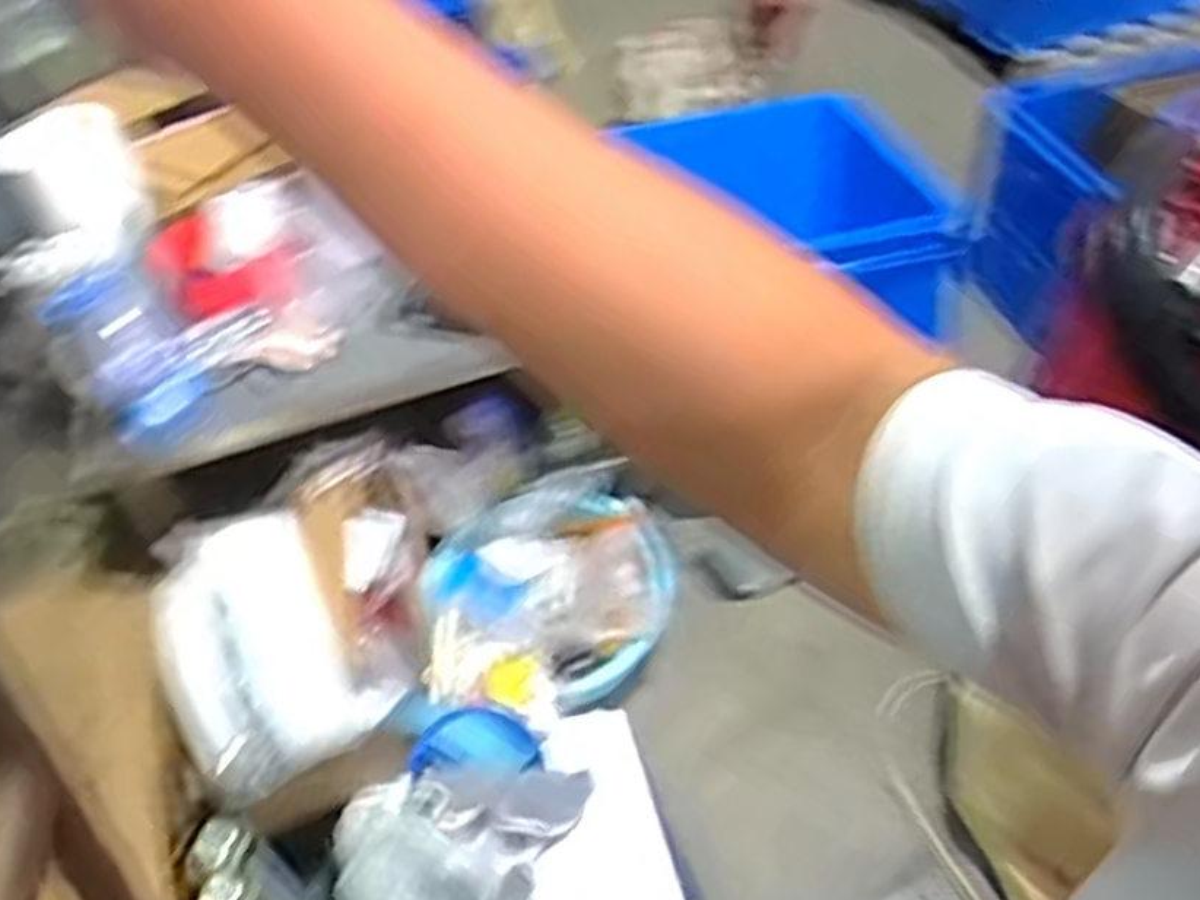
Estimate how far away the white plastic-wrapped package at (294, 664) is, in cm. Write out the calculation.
Edge pixels: (200, 535), (327, 760)
Physical size ≈ 33.3 cm
Size in the image = √((327 − 200)² + (760 − 535)²) = 258 px
Focal length ≈ 1060 px
Distance = focal length × physical size ÷ size in the image = 1060 × 33.3 ÷ 258 = 136.8 cm
